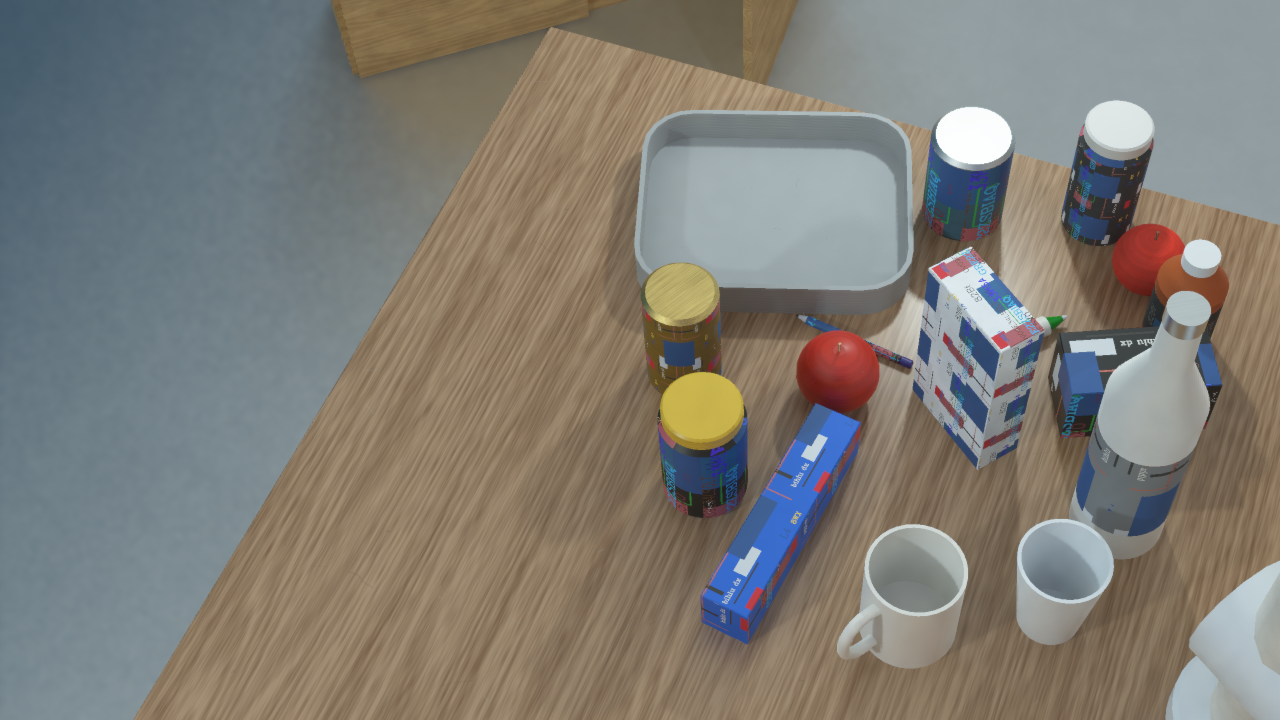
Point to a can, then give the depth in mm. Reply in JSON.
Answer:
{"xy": [680, 323], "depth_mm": 1467}

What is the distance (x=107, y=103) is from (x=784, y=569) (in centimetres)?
186.3

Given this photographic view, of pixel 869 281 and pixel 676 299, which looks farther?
pixel 869 281

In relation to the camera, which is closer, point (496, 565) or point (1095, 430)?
point (1095, 430)

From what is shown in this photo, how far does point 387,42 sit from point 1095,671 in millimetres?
1814

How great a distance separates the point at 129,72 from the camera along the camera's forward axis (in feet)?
9.674

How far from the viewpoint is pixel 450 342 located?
161.5 cm

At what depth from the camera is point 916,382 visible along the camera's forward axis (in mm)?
1544

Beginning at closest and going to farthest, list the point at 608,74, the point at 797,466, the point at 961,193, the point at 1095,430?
the point at 1095,430, the point at 797,466, the point at 961,193, the point at 608,74

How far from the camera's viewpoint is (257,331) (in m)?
2.640

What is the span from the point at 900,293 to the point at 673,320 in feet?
0.825

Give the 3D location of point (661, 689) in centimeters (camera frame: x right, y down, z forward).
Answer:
(1.7, 26.2, 141.7)

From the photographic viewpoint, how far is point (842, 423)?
1487 millimetres

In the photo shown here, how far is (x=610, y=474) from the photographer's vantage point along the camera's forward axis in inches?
60.22

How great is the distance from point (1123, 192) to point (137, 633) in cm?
145.3

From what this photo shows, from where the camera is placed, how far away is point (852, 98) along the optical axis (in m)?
2.833

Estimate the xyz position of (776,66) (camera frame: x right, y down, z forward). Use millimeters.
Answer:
(221, -474, 2879)

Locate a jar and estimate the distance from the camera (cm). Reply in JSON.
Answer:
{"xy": [703, 444], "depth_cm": 140.1}

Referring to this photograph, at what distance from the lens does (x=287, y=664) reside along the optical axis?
56.94 inches
